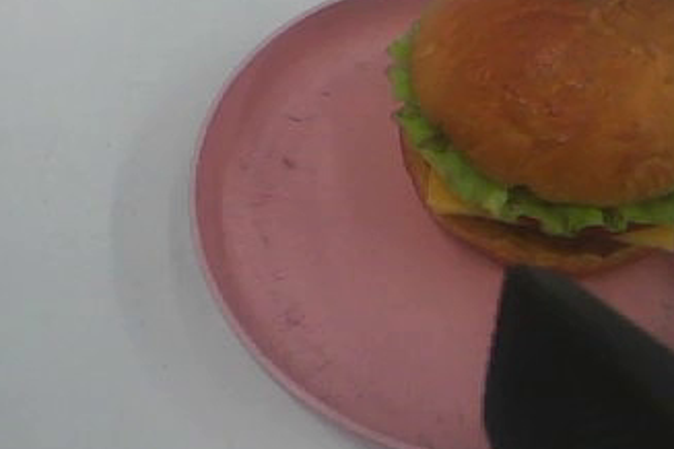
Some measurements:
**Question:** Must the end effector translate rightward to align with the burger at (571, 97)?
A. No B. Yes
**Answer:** B

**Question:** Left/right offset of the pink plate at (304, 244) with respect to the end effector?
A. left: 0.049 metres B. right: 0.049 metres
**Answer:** B

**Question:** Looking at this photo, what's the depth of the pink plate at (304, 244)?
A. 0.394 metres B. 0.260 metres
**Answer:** A

